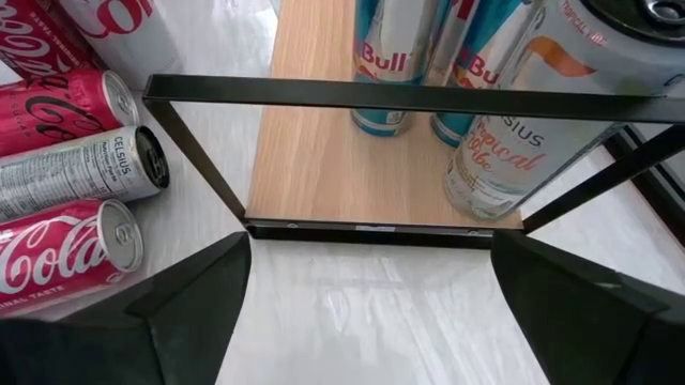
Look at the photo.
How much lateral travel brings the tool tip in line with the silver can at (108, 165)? It comes to 18.0 centimeters to the left.
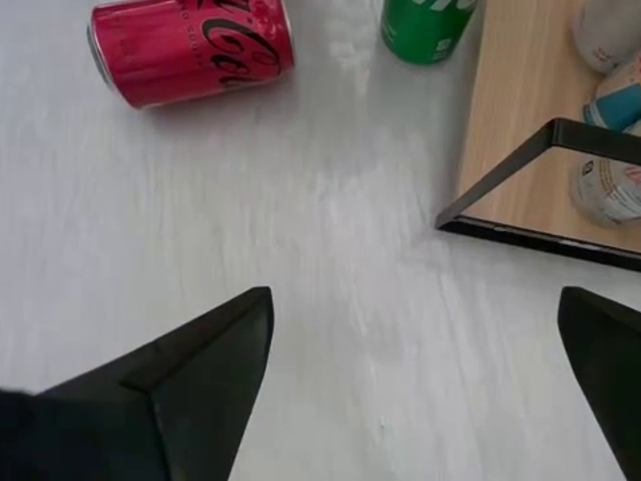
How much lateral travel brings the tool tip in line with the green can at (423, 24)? It comes to 2.1 centimeters to the right.
